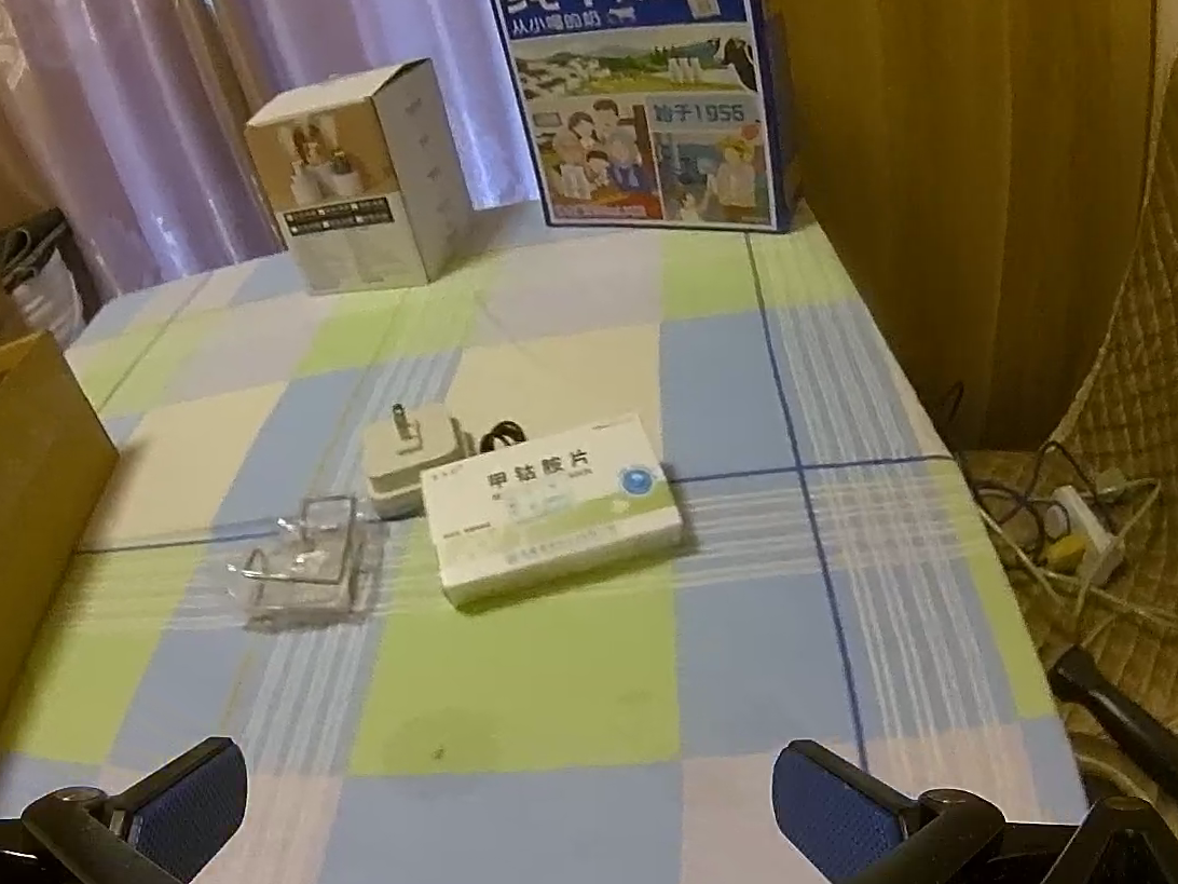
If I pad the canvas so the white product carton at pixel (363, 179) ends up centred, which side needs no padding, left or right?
Right
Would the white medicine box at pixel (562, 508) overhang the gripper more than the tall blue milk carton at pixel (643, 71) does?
No
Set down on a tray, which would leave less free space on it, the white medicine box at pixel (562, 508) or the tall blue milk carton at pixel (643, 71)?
The tall blue milk carton
